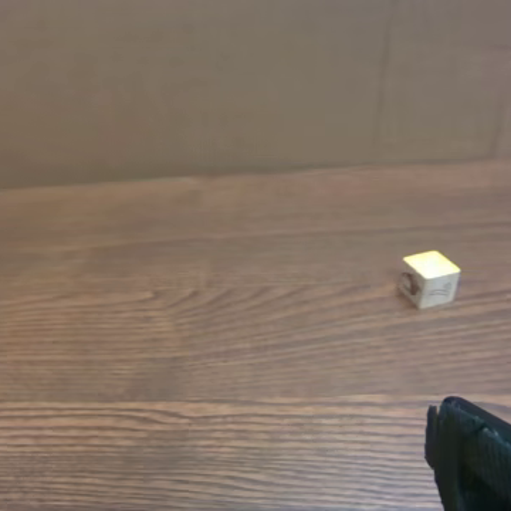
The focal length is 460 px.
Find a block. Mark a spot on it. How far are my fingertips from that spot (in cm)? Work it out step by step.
Where the fingertips would meet: pixel (185, 420), depth ≈ 9.5 cm
Block: pixel (430, 277), depth ≈ 34.0 cm
Ahead = object depth − fingertip depth = 34.0 − 9.5 = 24.5 cm
Right of the fingertips ≈ 17.9 cm
Down from the fingertips ≈ -1.8 cm
Total distance = √(ahead² + right² + down²) = √(24.5² + 17.9² + (-1.8)²) = 30.4 cm
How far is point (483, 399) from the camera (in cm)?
28.1
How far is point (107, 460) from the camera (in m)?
0.272
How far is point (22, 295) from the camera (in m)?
0.424
